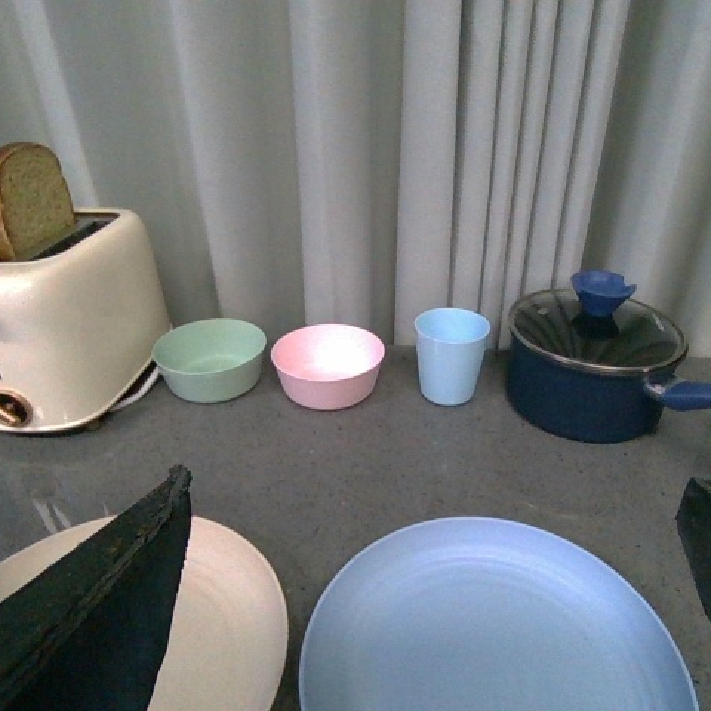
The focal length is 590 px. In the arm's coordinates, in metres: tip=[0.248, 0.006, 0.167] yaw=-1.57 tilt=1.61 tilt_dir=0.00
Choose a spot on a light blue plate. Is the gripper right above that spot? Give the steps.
Light blue plate: at (459, 613)
Going straight down, the gripper lands: below the image
Gap right in the image ≈ 0.036 m
Gap up in the image ≈ 0.192 m
Image right, in the arm's axes = (cos(yaw), sin(yaw)) = (cos(-1.57), sin(-1.57)) = (0.001, -1.000)
Image up, in the arm's axes = (-sin(yaw), cos(yaw)) = (1.000, 0.001)
Move = gap right × image right + gap up × image up = 0.036 × (0.001, -1.000) + 0.192 × (1.000, 0.001) = (0.192, -0.036) m
Target = tip + move = (0.248, 0.006) + (0.192, -0.036) = (0.440, -0.030) m
Distance to move = √(0.192² + (-0.036)²) = 0.195 m
Lined up (within 0.02 m)? 0.195 ≥ 0.02, so no
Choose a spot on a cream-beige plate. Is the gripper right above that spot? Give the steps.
Cream-beige plate: at (225, 658)
Going straight down, the gripper lands: below the image
Gap right in the image ≈ -0.112 m
Gap up in the image ≈ 0.156 m
Image right, in the arm's axes = (cos(yaw), sin(yaw)) = (cos(-1.57), sin(-1.57)) = (0.001, -1.000)
Image up, in the arm's axes = (-sin(yaw), cos(yaw)) = (1.000, 0.001)
Move = gap right × image right + gap up × image up = -0.112 × (0.001, -1.000) + 0.156 × (1.000, 0.001) = (0.156, 0.112) m
Target = tip + move = (0.248, 0.006) + (0.156, 0.112) = (0.404, 0.118) m
Distance to move = √(0.156² + 0.112²) = 0.192 m
Lined up (within 0.02 m)? 0.192 ≥ 0.02, so no
